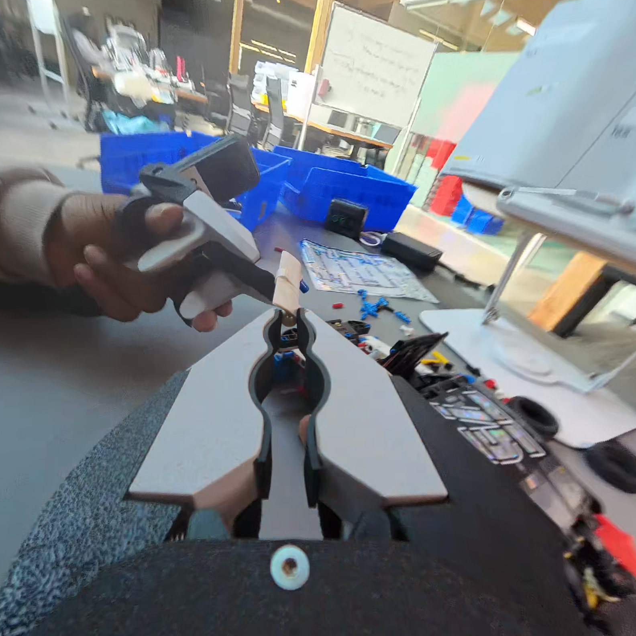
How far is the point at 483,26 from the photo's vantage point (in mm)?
4930

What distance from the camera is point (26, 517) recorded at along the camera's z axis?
14.0 cm

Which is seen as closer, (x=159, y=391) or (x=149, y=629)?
(x=149, y=629)

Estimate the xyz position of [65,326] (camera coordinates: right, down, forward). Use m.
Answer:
(-0.214, 0.009, 0.255)

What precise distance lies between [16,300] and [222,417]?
295 millimetres

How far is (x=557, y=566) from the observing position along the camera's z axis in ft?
0.487

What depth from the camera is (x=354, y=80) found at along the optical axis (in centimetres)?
280.7

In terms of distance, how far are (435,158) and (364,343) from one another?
18.187ft

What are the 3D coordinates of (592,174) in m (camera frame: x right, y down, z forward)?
(0.244, -0.126, 0.326)

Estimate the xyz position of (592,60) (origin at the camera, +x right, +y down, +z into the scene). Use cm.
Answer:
(25.8, -24.2, 35.4)

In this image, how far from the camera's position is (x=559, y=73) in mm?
370

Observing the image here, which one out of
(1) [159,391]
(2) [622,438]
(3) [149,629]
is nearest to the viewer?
(3) [149,629]

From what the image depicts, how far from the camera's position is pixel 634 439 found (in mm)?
352

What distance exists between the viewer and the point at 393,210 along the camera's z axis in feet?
2.596

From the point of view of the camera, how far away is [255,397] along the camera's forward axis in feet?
0.277

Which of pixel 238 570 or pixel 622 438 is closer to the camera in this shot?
pixel 238 570

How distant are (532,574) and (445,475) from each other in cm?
1.9

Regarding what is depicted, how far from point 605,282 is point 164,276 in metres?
2.093

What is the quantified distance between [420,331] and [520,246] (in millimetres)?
141

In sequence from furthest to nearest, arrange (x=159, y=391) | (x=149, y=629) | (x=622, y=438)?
(x=622, y=438) > (x=159, y=391) > (x=149, y=629)

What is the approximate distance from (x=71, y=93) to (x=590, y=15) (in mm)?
5340

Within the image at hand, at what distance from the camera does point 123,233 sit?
0.675ft
